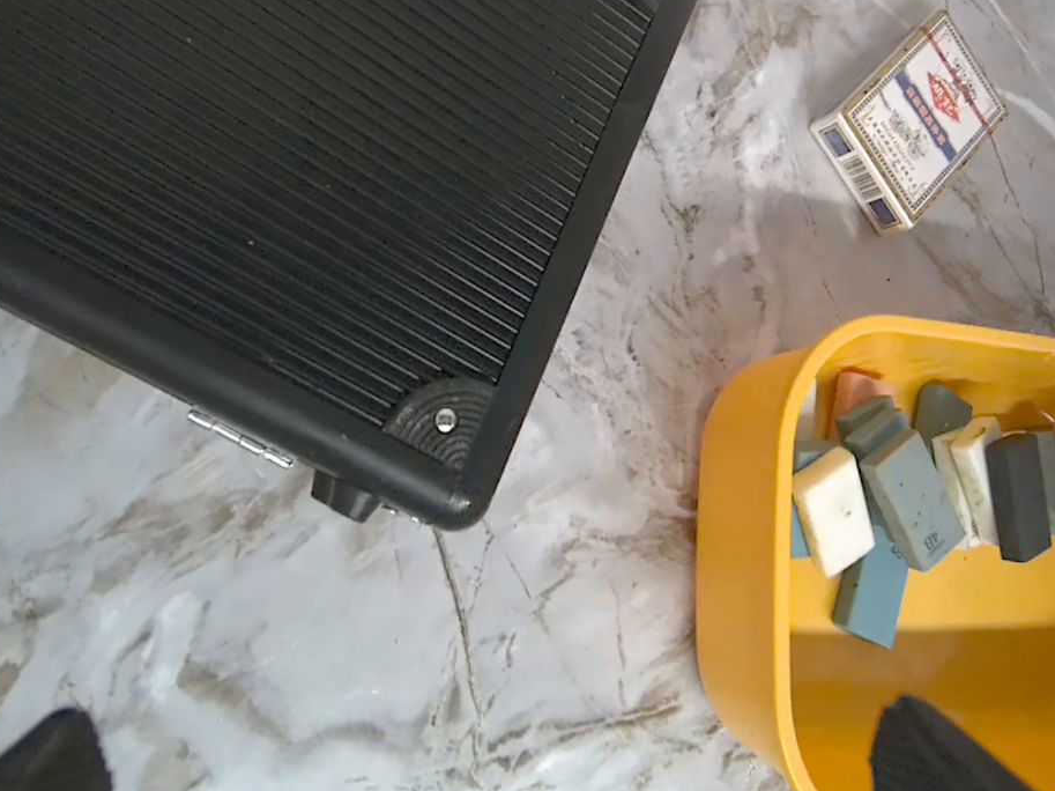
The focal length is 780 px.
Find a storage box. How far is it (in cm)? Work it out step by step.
Position in the image: (921, 112)
Opposite edges: (870, 75), (957, 170)
Span in the image = √((957 - 870)² + (170 - 75)²) = 129 px
Physical span ≈ 5.8 cm
Distance = focal length · physical span / span in the image = 780 · 5.8 / 129 = 35.1 cm
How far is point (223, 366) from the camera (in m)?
0.20
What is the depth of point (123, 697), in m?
0.24
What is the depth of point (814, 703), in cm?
31.2
